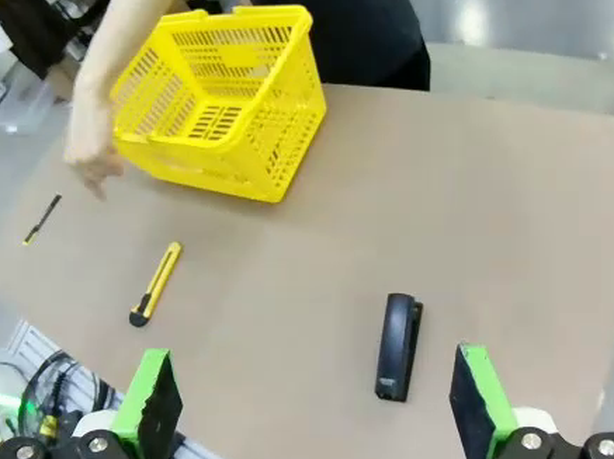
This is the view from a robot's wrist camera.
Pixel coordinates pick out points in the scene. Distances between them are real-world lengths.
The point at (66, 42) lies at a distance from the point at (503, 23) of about 2.07 meters.
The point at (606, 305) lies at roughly 0.50 meters from the camera.
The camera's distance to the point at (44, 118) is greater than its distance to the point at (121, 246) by 2.27 meters.
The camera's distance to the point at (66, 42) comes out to 2.21 meters.
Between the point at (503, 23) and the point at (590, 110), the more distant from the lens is the point at (503, 23).
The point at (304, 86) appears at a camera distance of 0.70 meters.
